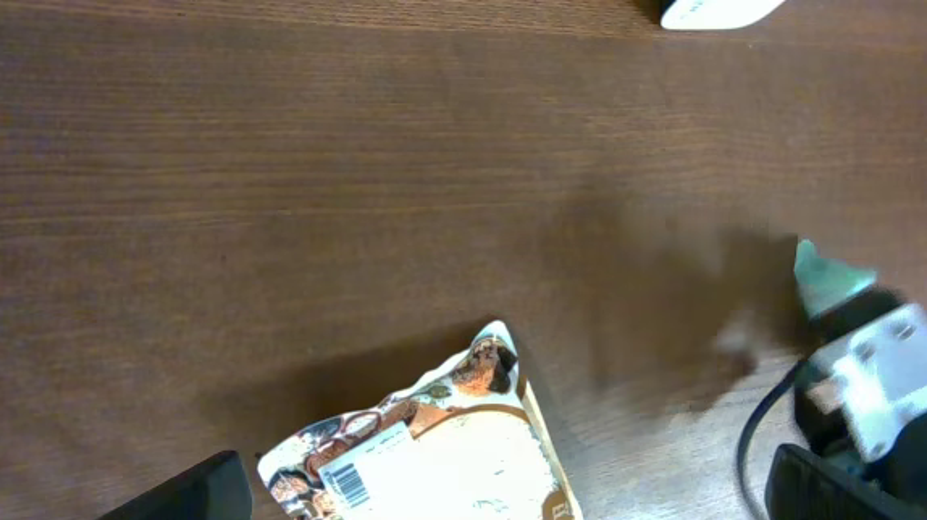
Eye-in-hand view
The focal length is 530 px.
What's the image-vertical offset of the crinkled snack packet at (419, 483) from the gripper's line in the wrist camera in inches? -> Down: 6 inches.
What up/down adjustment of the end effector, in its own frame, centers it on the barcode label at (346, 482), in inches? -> Down: 5 inches.
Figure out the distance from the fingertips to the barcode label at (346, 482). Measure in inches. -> ~8 inches.
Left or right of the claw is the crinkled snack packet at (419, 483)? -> Left.
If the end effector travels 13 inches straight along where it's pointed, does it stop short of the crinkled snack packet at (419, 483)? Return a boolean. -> False
